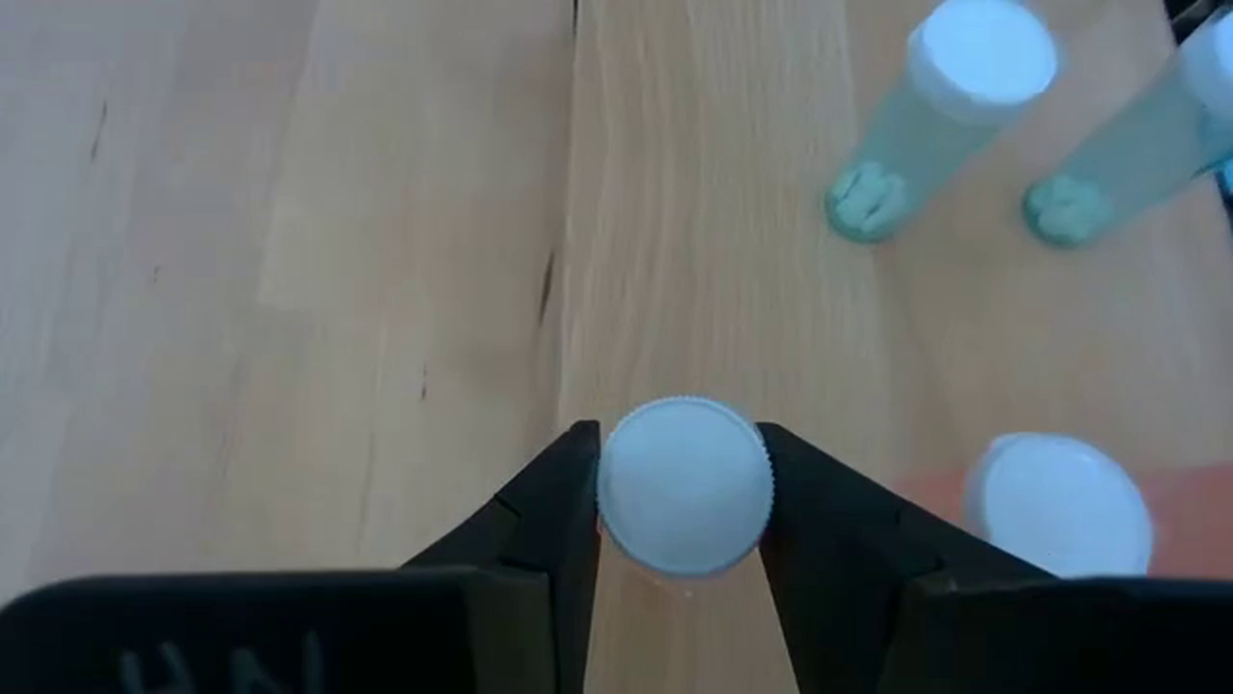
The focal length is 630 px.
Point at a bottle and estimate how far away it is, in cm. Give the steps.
Location: (1162, 143)
Endpoints: (1122, 112), (1186, 181)
Apparent size = √((1186 − 1122)² + (181 − 112)²) = 94 px
Actual size ≈ 2.2 cm
Distance = focal length × actual size ÷ apparent size = 630 × 2.2 ÷ 94 = 14.7 cm
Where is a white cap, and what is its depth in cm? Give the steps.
Location: (686, 480)
Endpoints: (685, 398), (685, 575)
Apparent size = 575 − 398 = 177 px
Actual size ≈ 2.6 cm
Distance = focal length × actual size ÷ apparent size = 630 × 2.6 ÷ 177 = 9.3 cm
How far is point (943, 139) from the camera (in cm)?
13.3
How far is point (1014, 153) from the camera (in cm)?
19.2
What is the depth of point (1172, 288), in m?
0.181
